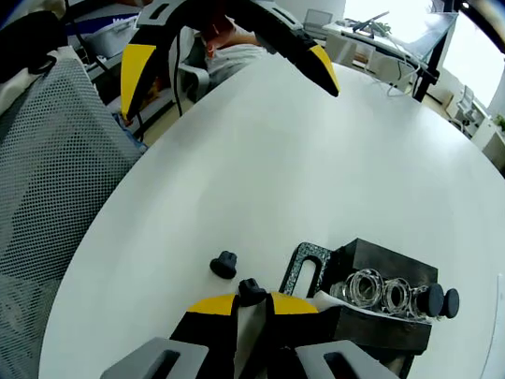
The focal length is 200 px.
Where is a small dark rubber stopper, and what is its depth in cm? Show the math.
Location: (223, 266)
Endpoints: (210, 264), (235, 264)
Size in the image = 235 - 210 = 25 px
True size ≈ 1.7 cm
Distance from the camera = focal length * true size / size in the image = 200 * 1.7 / 25 = 13.6 cm
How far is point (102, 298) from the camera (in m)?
0.117
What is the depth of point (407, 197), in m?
0.171
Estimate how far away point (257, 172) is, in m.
0.185
